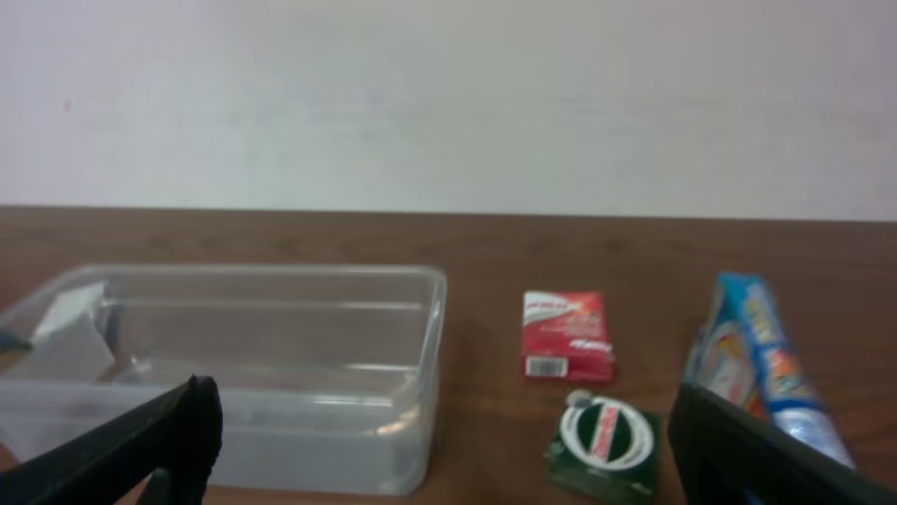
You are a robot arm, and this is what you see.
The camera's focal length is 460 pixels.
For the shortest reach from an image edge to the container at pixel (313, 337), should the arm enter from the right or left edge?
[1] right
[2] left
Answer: [2]
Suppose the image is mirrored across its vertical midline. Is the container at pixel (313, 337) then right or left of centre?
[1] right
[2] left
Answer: [1]
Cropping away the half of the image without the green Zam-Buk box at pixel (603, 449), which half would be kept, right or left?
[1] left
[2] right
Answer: [2]
